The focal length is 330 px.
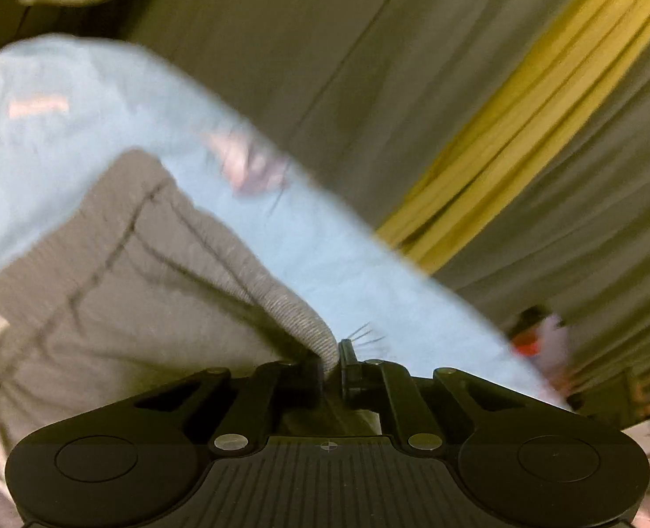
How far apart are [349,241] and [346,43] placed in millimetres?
759

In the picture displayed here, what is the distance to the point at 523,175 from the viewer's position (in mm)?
778

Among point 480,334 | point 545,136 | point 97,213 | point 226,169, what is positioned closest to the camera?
point 97,213

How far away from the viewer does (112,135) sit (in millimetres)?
236

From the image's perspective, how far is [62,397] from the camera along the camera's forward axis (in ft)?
0.412

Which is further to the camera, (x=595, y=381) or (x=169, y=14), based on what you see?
(x=595, y=381)

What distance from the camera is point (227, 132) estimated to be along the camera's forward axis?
1.113ft

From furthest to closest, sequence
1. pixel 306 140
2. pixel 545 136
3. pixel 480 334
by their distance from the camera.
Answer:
1. pixel 306 140
2. pixel 545 136
3. pixel 480 334

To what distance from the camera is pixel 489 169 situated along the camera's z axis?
81.3cm

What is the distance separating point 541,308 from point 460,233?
0.518 meters

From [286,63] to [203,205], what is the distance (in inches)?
33.78

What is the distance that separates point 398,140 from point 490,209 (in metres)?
0.345

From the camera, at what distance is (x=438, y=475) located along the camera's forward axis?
0.161 ft

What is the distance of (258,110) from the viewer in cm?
103.7

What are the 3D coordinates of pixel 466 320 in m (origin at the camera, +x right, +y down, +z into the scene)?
(0.179, 0.072, 0.385)

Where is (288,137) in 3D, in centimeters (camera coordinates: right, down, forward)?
(-12.3, -43.0, 105.7)

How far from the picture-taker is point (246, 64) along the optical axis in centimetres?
94.6

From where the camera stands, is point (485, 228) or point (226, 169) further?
point (485, 228)

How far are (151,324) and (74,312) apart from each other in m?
0.050

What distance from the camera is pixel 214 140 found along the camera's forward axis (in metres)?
0.315

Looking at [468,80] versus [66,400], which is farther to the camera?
[468,80]

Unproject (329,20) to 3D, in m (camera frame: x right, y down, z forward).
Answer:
(0.012, -0.710, 0.768)

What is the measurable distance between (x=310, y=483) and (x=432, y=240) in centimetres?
101.0
